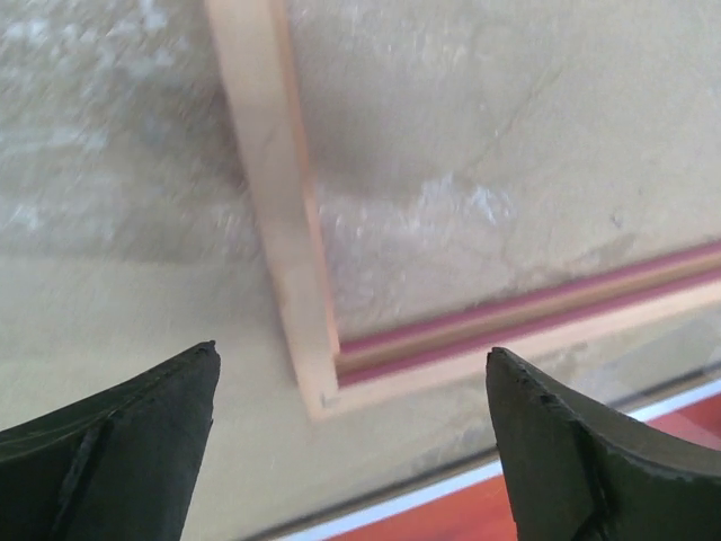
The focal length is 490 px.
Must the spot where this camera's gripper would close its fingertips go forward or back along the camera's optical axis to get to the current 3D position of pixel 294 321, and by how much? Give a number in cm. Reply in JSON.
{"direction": "forward", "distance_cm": 4.6}

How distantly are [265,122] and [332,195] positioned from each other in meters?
0.034

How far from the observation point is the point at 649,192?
210mm

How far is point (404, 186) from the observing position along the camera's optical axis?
0.177m

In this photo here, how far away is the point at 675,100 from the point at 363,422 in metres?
0.197

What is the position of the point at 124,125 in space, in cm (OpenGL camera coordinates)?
(-6.8, 4.2, -14.3)

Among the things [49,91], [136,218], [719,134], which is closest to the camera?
[49,91]

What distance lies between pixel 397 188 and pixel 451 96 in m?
0.037

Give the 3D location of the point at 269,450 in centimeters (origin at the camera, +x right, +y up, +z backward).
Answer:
(-4.3, -8.6, -23.2)

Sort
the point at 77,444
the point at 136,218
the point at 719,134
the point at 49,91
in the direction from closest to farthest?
the point at 77,444, the point at 49,91, the point at 136,218, the point at 719,134

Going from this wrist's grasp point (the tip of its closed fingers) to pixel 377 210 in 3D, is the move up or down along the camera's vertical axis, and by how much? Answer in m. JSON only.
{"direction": "up", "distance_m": 0.048}

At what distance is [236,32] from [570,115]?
0.122 metres

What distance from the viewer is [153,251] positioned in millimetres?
165

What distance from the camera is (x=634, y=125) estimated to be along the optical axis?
189mm

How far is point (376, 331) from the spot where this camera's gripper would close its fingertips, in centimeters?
6.3

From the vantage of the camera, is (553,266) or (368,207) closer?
(368,207)

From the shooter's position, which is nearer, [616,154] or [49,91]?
[49,91]

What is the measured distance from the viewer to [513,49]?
160 mm

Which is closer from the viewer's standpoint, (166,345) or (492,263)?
(166,345)

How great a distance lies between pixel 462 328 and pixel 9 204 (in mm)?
175

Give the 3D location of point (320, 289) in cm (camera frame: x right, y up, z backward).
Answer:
(-1.5, -0.7, -19.1)

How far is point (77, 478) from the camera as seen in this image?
3.01 inches

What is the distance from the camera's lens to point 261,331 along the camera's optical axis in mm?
194

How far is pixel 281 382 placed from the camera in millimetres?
211

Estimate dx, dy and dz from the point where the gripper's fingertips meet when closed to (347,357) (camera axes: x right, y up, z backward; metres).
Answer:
(-0.003, -0.012, -0.060)

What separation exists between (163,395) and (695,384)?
34.0 centimetres

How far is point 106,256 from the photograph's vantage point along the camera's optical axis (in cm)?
16.1
